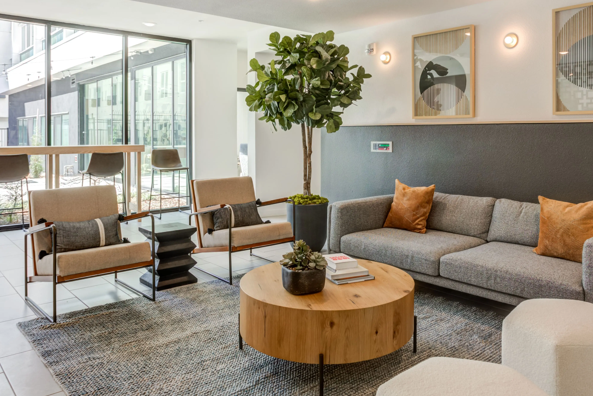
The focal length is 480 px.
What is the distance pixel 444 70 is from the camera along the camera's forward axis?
454 centimetres

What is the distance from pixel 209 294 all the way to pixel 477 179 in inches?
100

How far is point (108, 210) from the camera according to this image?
392 centimetres

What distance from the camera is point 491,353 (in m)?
2.81

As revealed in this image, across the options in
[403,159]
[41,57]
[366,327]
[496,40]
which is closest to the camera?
[366,327]

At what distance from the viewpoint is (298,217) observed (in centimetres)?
467

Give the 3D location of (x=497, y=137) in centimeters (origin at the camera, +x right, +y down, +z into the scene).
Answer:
(180, -54, 417)

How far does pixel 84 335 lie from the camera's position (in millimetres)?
3214

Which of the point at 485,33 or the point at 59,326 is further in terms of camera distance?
the point at 485,33

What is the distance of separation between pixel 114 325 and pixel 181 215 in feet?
13.7

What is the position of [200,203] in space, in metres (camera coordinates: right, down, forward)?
(-0.84, 0.04, 4.35)

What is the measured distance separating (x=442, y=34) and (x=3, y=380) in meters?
4.26

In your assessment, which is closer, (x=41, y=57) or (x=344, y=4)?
(x=344, y=4)

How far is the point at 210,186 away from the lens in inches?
174

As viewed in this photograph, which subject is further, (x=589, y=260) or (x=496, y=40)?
(x=496, y=40)

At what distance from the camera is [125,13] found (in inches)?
243

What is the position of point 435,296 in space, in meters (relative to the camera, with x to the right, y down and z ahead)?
(1.10, 0.76, 3.83)

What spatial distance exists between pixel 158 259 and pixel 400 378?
9.42 feet

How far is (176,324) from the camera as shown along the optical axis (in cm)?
335

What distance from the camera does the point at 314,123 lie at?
181 inches

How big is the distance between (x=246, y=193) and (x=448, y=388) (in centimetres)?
328

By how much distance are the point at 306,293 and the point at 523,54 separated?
9.32 ft

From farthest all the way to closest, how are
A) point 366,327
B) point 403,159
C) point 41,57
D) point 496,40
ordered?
point 41,57, point 403,159, point 496,40, point 366,327
